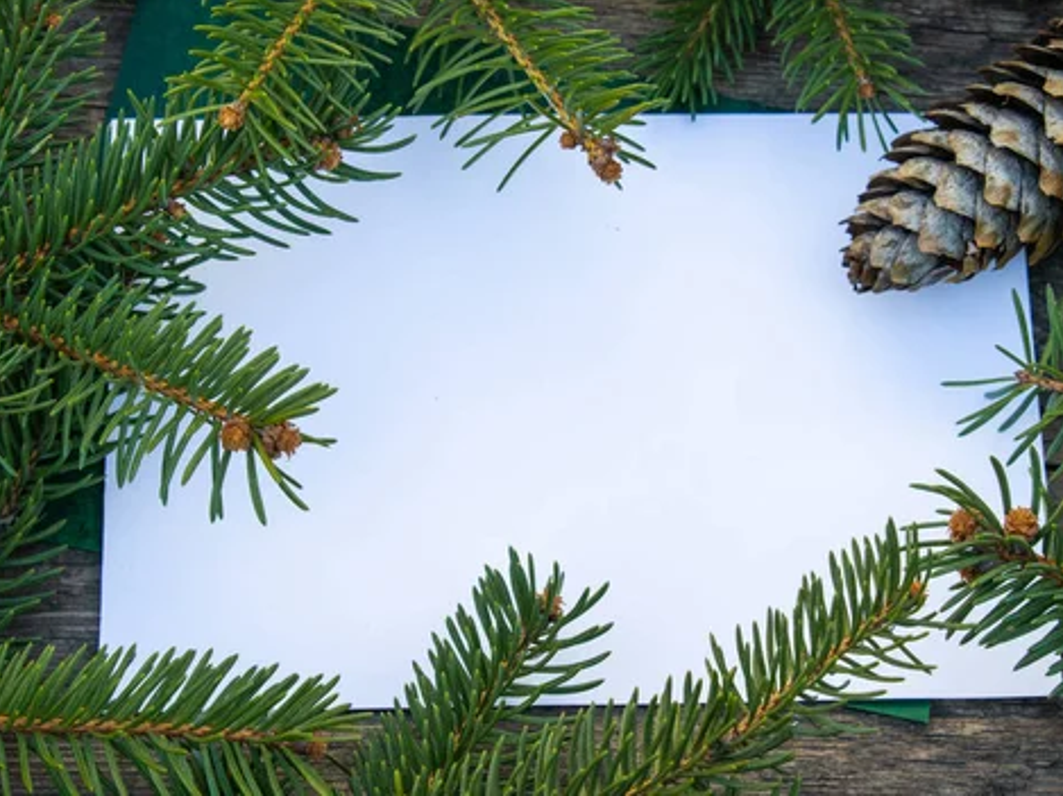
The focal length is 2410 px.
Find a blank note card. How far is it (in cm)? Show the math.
Position in the image: (579, 409)
Edges: (109, 518), (1007, 314)
Size in the image = √((1007 − 109)² + (518 − 314)²) = 921 px
Real size ≈ 21.8 cm
Distance from the camera = focal length × real size ÷ size in the image = 2410 × 21.8 ÷ 921 = 57.0 cm
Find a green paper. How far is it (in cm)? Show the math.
Position in the image: (148, 80)
Edges: (128, 46), (923, 720)
Size in the image = √((923 − 128)² + (720 − 46)²) = 1042 px
Real size ≈ 25.3 cm
Distance from the camera = focal length × real size ÷ size in the image = 2410 × 25.3 ÷ 1042 = 58.5 cm
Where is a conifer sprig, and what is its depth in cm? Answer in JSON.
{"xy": [166, 388], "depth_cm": 47.4}
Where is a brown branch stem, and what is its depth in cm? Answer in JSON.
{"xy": [112, 368], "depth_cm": 48.2}
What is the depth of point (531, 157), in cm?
58.3
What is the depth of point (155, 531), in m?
0.560
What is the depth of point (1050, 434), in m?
0.568
